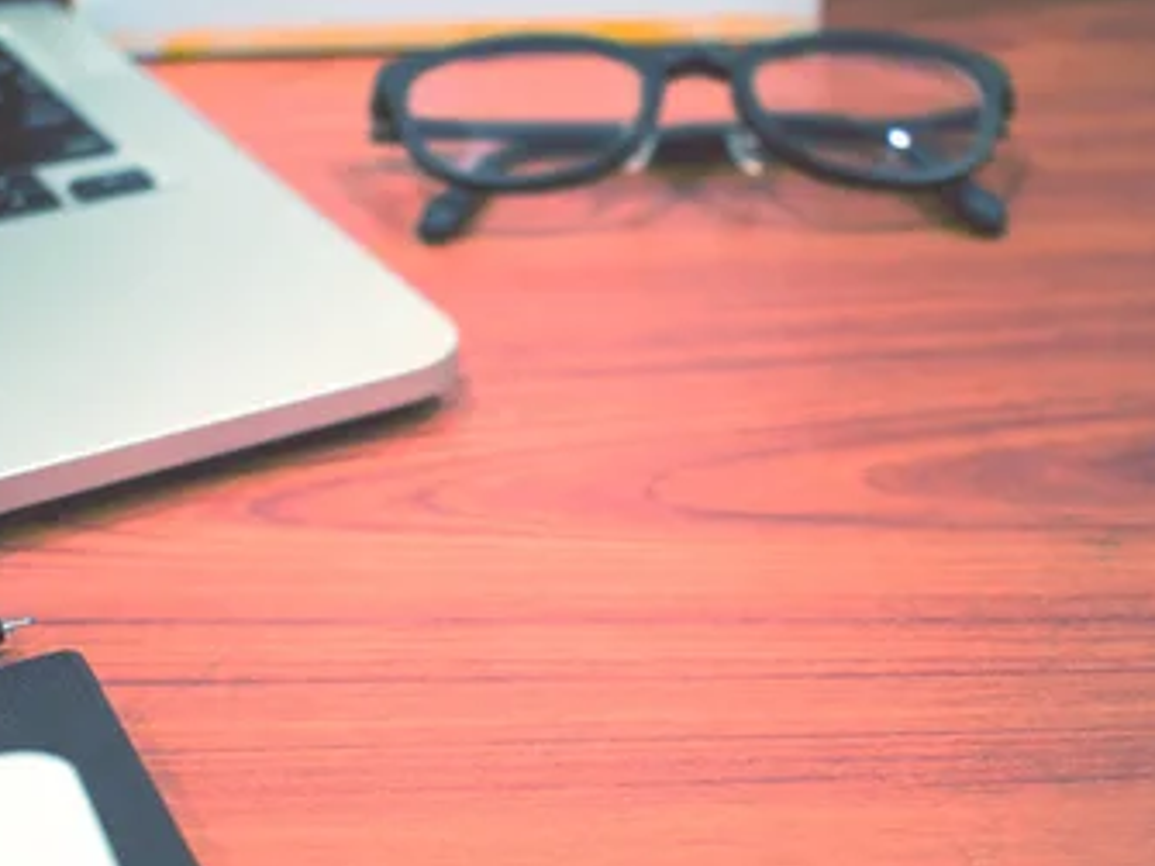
<question>what is distance of the black keyboard key near <8, 153> to the camera</question>
<answer>57.7 cm</answer>
<question>How far is the eyeglasses near <629, 87> from where the picture was taken?</question>
<answer>65.7 cm</answer>
<question>Looking from the camera, how much further away is the eyeglass lens near <525, 112> than the spot at pixel <246, 809>?</question>
<answer>19.9 cm</answer>
<question>distance the spot at pixel <246, 809> and the eyeglass lens near <525, 112></question>
<answer>24.5 cm</answer>
<question>Please tell me the depth of the eyeglass frame near <694, 67> as seen from the camera.</question>
<answer>62.5 cm</answer>
<question>Is the spot at pixel <329, 771> nearer to the camera than the spot at pixel <298, 301>, or the other way round?</question>
<answer>the spot at pixel <329, 771></answer>
<question>Compute the depth of the spot at pixel <901, 543> in camera coordinates.</question>
<answer>49.4 cm</answer>
